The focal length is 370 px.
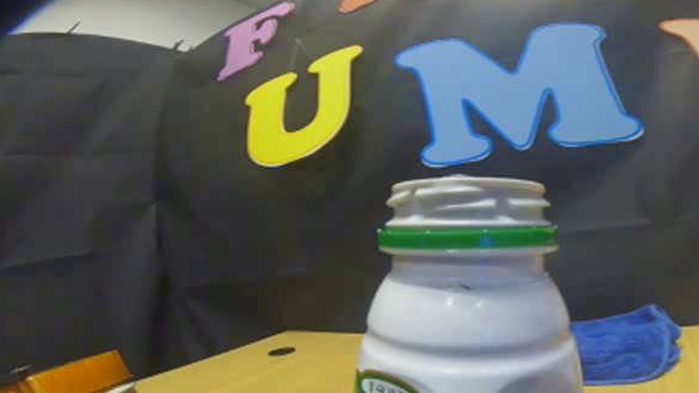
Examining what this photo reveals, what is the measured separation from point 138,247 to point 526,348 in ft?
3.406

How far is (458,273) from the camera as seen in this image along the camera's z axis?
7.4 centimetres

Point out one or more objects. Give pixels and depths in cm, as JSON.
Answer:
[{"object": "bottle", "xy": [466, 376], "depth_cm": 6.2}]

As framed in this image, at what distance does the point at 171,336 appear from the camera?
82.8 cm

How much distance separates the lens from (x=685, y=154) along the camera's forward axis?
377 millimetres

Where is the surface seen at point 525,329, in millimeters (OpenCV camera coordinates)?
(37, 31, 66)

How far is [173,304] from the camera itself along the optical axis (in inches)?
33.29

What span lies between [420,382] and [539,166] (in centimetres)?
53.8

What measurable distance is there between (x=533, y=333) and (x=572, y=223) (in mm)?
513

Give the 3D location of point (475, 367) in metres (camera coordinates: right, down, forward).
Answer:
(0.025, 0.039, 0.063)

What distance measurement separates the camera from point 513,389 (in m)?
0.059

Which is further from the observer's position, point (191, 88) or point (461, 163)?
point (191, 88)

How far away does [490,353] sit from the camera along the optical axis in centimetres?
6.4

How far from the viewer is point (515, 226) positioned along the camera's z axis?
0.242 ft

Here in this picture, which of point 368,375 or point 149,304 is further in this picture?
point 149,304

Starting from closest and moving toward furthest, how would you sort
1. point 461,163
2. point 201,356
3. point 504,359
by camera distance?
point 504,359
point 461,163
point 201,356

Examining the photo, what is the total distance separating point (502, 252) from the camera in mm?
71

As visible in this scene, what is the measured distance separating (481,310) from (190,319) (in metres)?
0.943
